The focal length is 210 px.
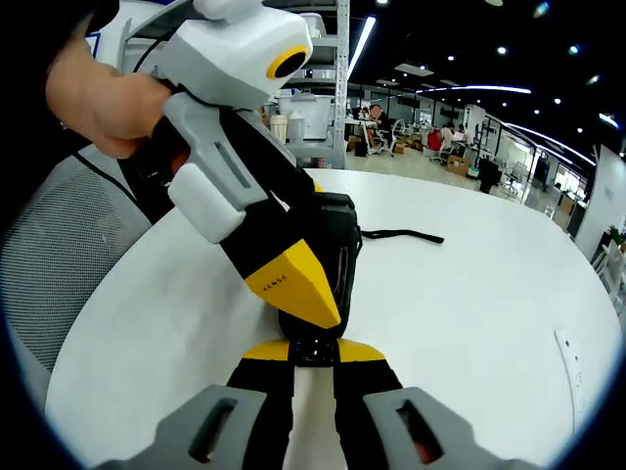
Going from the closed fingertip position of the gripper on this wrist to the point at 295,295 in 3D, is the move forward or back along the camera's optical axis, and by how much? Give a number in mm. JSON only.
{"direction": "back", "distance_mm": 33}

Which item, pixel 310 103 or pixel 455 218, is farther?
pixel 310 103

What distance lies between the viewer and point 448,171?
11.532 feet

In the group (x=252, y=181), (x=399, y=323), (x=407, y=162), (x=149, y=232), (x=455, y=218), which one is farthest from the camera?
(x=407, y=162)

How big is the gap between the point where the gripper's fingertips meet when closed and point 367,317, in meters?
0.041

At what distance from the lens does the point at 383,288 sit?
0.172m

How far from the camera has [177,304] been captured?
146mm

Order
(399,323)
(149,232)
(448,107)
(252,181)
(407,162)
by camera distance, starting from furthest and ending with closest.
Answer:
(448,107) → (407,162) → (149,232) → (399,323) → (252,181)

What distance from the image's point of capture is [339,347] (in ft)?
0.306

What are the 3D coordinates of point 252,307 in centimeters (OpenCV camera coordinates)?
(-5.1, 5.2, 15.2)

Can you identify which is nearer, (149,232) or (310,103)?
(149,232)

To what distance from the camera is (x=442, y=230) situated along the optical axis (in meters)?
0.255

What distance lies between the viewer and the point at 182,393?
0.282 feet

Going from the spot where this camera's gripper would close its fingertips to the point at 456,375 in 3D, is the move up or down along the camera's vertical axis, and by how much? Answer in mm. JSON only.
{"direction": "down", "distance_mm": 34}

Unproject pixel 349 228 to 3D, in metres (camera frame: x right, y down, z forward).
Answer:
(0.016, -0.007, 0.104)

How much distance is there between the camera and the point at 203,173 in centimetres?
6.8

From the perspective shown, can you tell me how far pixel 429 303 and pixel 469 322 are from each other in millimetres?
45

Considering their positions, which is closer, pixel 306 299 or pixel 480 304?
pixel 306 299

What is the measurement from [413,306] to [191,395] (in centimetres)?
18.1

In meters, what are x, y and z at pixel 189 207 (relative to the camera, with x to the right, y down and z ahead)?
(-0.051, -0.014, 0.071)

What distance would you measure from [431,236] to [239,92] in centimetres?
24.5

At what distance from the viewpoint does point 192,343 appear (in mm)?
119

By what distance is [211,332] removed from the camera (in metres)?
0.130

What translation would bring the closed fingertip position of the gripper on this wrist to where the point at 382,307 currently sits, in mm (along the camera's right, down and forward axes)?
(49, -8, 30)

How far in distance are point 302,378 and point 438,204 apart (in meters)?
0.357

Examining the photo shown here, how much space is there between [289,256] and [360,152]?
407.4 cm

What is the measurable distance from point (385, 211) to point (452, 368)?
0.763ft
